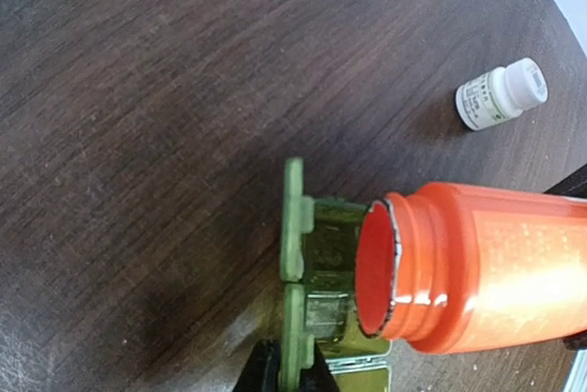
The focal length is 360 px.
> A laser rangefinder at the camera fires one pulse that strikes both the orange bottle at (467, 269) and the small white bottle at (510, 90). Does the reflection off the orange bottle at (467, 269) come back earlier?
yes
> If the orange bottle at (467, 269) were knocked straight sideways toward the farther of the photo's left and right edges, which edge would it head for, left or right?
left
